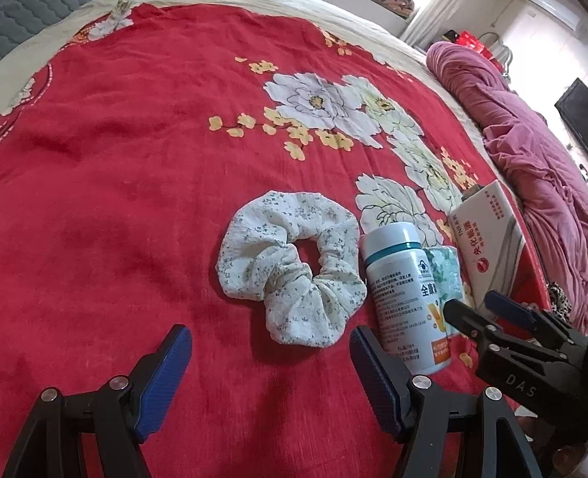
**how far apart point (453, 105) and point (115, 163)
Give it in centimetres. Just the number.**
102.8

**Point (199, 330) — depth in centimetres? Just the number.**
12.9

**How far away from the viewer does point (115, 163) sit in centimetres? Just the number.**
15.6

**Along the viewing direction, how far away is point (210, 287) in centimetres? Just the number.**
14.2

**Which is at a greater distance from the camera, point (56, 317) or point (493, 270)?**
point (493, 270)

